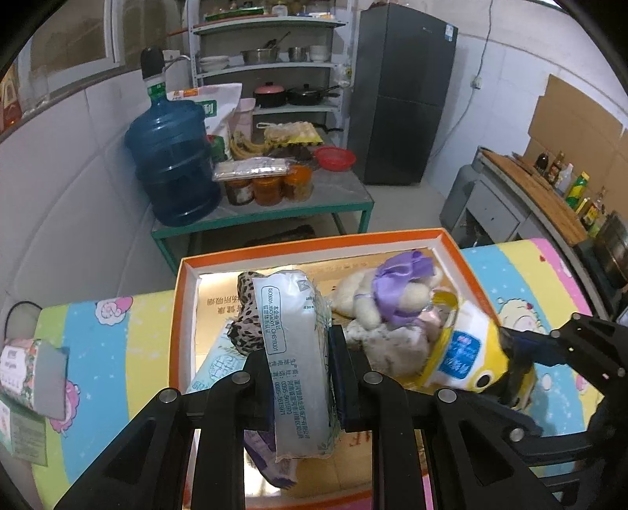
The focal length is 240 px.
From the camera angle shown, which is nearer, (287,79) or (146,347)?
(146,347)

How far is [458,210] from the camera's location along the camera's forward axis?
1.288 meters

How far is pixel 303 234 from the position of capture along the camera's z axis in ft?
4.248

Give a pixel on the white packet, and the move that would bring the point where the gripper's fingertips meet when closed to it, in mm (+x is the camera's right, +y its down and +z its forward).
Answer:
[296,353], offset (-4, -4, -48)

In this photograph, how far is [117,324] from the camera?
0.198 meters

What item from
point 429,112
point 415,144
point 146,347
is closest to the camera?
point 146,347

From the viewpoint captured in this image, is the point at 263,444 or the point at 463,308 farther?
the point at 263,444

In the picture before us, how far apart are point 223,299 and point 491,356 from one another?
0.718ft

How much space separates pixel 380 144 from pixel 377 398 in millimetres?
1792

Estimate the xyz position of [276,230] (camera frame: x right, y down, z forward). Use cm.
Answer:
(-18.5, -21.6, 136.1)

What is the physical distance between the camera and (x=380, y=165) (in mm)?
1665

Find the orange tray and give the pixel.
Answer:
(179, 298)

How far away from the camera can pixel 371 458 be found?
0.455 ft

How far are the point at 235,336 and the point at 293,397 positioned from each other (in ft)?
0.223

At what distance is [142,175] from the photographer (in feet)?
1.865

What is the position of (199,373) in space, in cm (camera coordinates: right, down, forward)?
(-8.1, 7.7, 15.2)

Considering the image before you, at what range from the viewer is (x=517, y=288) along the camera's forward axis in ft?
0.801

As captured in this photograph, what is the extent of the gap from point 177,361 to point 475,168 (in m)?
1.601

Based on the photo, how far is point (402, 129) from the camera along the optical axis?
1.444 metres
